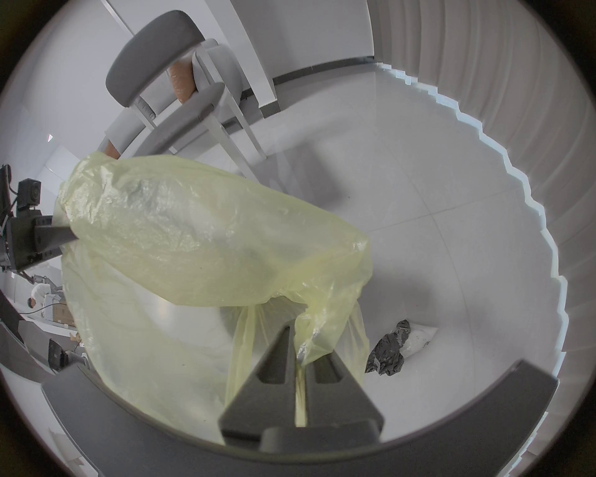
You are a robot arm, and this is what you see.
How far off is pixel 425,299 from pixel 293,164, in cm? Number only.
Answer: 73.8
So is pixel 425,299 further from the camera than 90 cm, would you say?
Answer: No.
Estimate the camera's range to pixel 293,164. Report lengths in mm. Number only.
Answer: 712
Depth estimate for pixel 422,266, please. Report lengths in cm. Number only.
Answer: 41.2
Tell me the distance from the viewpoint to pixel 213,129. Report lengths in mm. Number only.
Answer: 284
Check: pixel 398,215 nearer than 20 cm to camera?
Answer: No.
